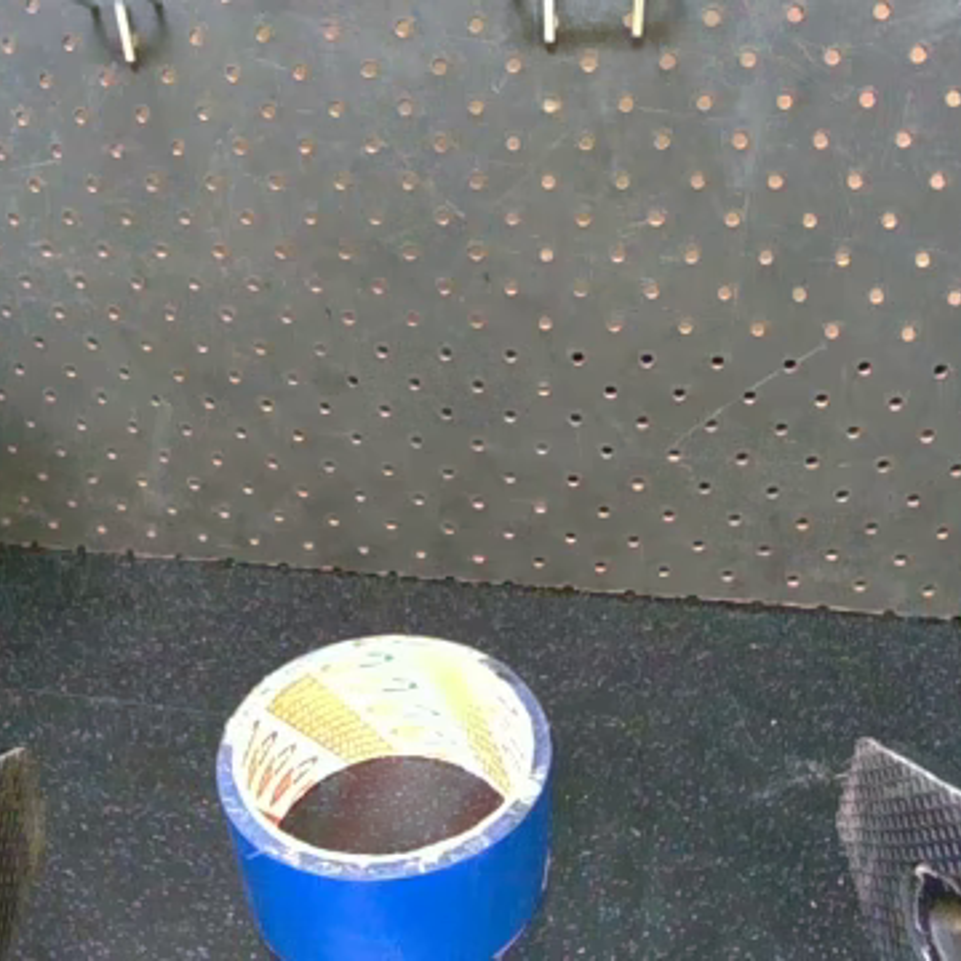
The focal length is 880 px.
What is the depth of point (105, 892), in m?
0.264
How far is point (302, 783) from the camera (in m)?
0.287
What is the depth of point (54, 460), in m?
0.407
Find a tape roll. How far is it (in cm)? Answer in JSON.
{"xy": [383, 772], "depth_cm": 29.7}
